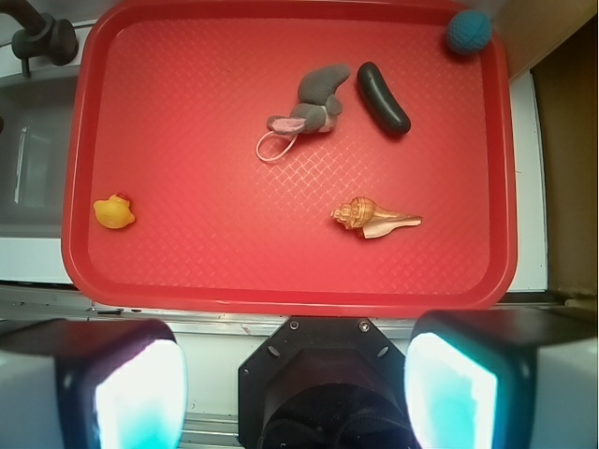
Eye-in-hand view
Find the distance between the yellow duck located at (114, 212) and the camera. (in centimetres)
28.5 centimetres.
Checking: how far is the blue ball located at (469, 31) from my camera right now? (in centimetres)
27.7 centimetres.
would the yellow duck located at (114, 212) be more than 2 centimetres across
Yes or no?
Yes.
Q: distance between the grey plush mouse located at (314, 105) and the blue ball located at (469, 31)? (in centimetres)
17.1 centimetres.
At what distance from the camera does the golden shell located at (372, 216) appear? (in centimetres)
28.0 centimetres.
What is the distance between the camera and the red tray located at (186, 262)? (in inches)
11.6 inches.
